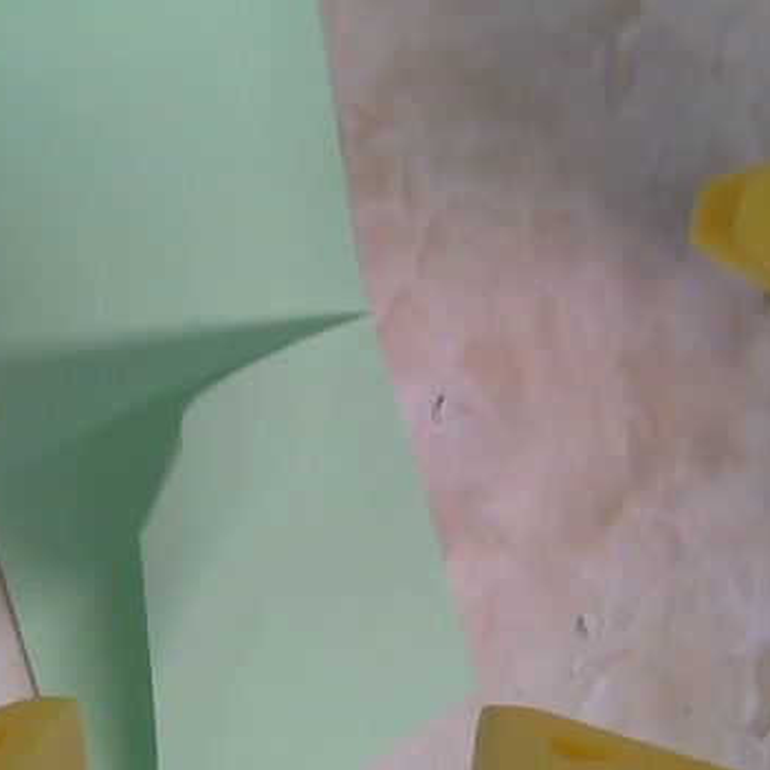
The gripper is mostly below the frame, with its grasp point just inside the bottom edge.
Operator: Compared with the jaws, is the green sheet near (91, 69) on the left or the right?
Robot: left
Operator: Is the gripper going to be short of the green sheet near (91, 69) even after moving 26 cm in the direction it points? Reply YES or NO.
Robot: NO
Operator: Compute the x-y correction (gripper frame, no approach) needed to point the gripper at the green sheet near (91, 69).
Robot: 3.6 cm to the left / 6.1 cm up
